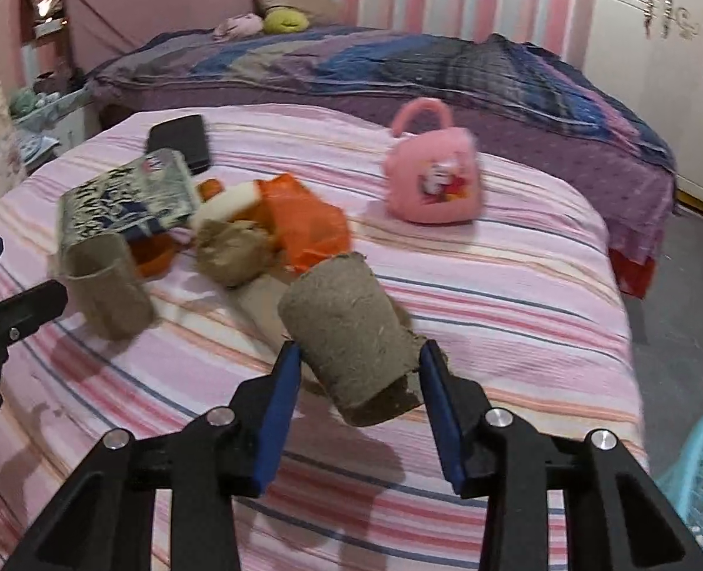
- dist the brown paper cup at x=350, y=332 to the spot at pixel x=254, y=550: 10.5 cm
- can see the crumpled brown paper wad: yes
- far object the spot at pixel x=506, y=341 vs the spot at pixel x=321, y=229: the spot at pixel x=321, y=229
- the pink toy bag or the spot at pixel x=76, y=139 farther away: the spot at pixel x=76, y=139
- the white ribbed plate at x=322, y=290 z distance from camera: not in the image
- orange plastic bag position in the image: x=307, y=224
